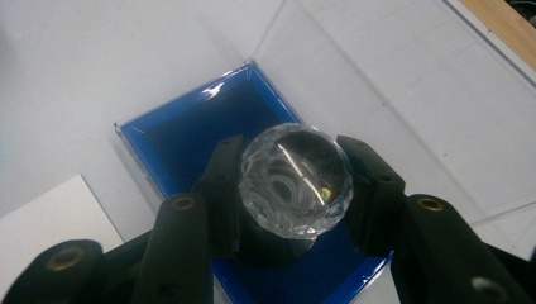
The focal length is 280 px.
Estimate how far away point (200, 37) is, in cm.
18.6
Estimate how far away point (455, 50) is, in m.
0.23
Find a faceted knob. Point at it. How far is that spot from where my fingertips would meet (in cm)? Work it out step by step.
Where the fingertips would meet: at (289, 167), depth ≈ 11.2 cm
Faceted knob: at (296, 179), depth ≈ 8.5 cm
Forward = object depth − fingertip depth = 8.5 − 11.2 = -2.7 cm
Right of the fingertips ≈ 0.0 cm
Down from the fingertips ≈ 0.2 cm
Straight-line distance = √(forward² + right² + down²) = √((-2.7)² + 0.0² + 0.2²) = 2.7 cm
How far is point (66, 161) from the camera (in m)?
0.14
